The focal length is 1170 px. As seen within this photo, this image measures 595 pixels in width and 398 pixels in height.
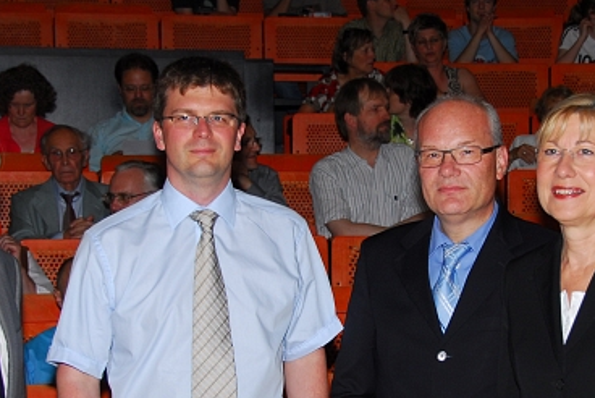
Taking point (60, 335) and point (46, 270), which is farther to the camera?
point (46, 270)

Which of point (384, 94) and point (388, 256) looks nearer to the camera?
point (388, 256)

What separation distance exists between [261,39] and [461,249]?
4742 mm

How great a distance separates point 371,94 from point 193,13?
9.22ft

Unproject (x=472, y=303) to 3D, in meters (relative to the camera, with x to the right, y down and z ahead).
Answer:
(0.35, 0.21, 2.31)

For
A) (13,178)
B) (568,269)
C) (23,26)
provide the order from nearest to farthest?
(568,269) → (13,178) → (23,26)

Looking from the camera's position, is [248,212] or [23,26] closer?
[248,212]

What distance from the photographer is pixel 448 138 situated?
7.70 ft

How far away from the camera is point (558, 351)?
2.08 m

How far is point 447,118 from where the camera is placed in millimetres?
2367

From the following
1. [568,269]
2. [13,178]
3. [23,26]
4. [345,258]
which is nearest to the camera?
[568,269]

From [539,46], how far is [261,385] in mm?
5426

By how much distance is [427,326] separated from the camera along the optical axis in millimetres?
2317

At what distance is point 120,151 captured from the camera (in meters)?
5.86

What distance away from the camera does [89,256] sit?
7.54 ft

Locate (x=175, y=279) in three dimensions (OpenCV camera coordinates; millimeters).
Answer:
(-237, 157, 2305)

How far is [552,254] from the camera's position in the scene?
7.26 ft

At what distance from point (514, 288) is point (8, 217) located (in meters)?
3.30

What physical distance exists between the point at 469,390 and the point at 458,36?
5058mm

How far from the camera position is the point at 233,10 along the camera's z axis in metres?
7.48

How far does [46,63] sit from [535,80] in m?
2.67

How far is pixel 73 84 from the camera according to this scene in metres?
6.49

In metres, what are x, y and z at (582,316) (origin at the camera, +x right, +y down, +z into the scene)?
(0.51, 0.21, 2.06)
